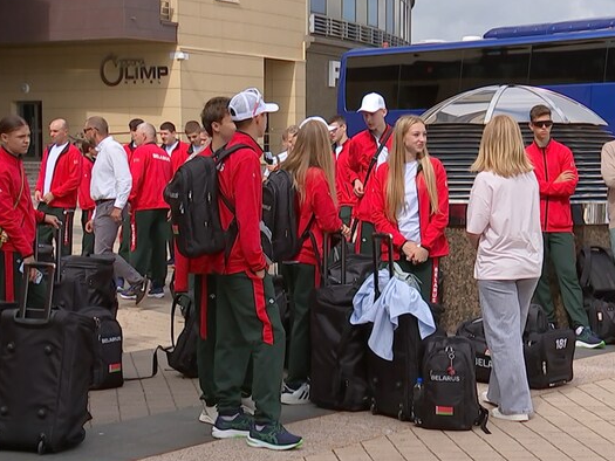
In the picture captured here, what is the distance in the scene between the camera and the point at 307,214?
286 inches

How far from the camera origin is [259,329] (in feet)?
20.4

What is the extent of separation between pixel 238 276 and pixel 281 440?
0.91m

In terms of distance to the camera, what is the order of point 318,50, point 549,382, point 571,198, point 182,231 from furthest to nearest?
point 318,50
point 571,198
point 549,382
point 182,231

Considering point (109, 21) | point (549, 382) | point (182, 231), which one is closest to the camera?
point (182, 231)

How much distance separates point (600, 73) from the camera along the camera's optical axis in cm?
2130

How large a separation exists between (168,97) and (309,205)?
29.3 meters

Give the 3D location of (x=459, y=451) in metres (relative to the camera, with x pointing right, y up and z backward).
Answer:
(0.83, -1.20, -6.18)

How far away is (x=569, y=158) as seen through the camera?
932 cm

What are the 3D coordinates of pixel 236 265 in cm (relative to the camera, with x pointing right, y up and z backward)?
(-38, -19, -617)

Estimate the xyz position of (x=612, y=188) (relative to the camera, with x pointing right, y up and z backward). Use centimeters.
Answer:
(255, 35, -943)

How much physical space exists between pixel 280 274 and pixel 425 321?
1.63 metres

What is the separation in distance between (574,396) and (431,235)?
143 centimetres

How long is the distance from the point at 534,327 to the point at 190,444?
272 cm

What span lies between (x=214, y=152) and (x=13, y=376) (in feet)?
5.29

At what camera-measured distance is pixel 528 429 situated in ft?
21.8

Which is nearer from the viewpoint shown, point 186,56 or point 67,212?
point 67,212

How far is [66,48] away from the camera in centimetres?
3780

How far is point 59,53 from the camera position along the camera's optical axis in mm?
37943

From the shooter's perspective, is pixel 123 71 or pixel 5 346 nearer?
pixel 5 346

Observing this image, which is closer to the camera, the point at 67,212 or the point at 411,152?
the point at 411,152

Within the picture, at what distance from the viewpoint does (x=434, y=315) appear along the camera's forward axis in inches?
278

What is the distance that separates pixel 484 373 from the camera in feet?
25.7
